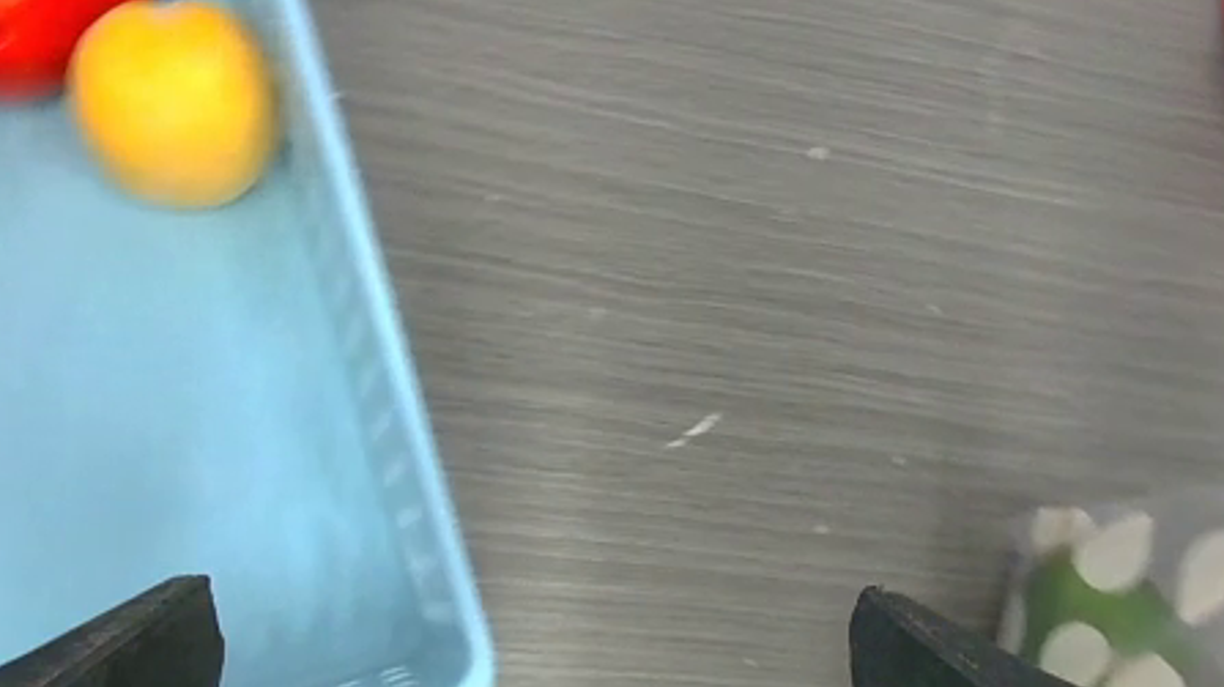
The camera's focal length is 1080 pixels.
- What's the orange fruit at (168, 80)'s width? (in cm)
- 6.0 cm.
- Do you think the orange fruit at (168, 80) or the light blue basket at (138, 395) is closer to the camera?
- The orange fruit.
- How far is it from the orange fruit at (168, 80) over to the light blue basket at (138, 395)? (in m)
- 0.102 m.
